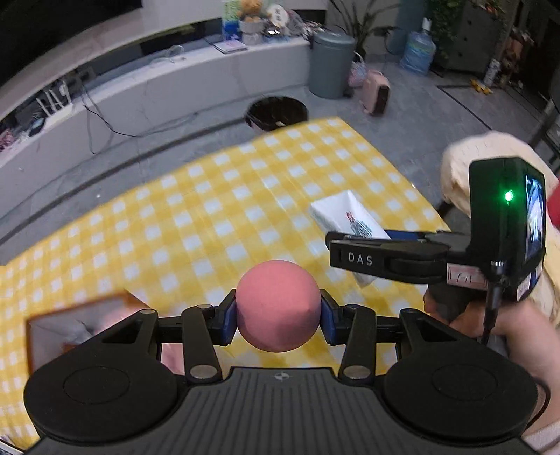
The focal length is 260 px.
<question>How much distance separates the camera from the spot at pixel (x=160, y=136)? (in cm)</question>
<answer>Relative to the camera, the spot at pixel (x=160, y=136) sits at a depth of 114.0 cm.</answer>
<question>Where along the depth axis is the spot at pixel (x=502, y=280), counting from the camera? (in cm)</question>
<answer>The range from the camera to the spot at pixel (x=502, y=280) is 9.2 cm.</answer>
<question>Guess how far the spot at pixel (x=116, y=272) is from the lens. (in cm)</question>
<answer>The scene depth at the spot at pixel (x=116, y=272) is 38.0 cm.</answer>
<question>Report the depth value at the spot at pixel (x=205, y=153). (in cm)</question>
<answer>The z-distance from the camera to the spot at pixel (x=205, y=153) is 107.5 cm.</answer>
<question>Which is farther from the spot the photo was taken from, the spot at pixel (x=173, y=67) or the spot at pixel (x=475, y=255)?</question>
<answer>Comparing how far the spot at pixel (x=173, y=67) and the spot at pixel (x=475, y=255) are from the camera, the farther is the spot at pixel (x=173, y=67).</answer>
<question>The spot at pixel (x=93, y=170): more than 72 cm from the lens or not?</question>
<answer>Yep.</answer>
